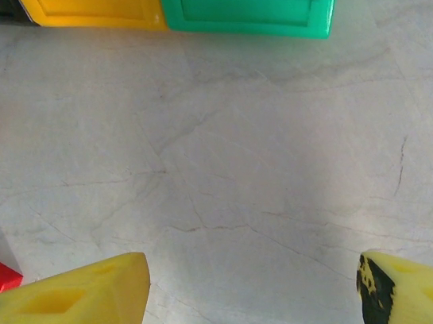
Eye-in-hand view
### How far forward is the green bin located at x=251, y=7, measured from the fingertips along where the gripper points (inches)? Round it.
Something like 7 inches.

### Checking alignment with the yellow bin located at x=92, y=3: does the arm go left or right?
Hmm, left.

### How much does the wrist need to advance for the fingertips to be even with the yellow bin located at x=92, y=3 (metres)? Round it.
0.20 metres in the pointing direction.

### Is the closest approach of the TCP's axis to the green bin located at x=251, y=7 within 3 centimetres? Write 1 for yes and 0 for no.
0

